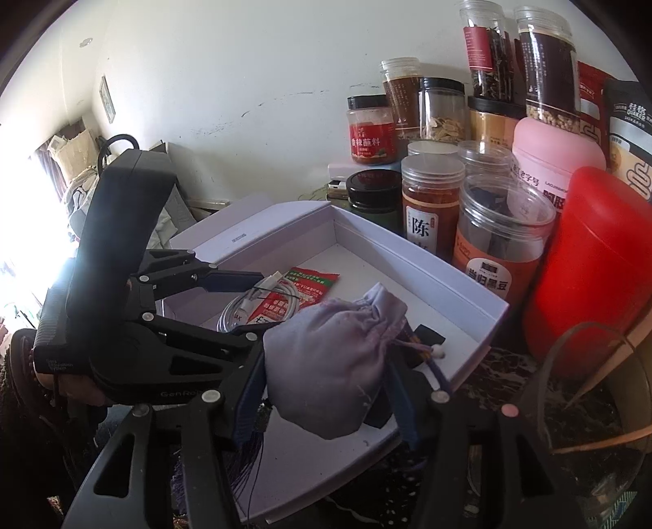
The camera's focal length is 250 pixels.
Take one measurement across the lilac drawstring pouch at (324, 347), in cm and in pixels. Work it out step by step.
Real size ~ 5.0 cm
Opposite edges: (279, 324), (382, 376)
Apparent size = sqrt((382 - 279)**2 + (376 - 324)**2) = 115 px
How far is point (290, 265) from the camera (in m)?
0.302
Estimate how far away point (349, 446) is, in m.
0.149
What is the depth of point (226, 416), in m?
0.066
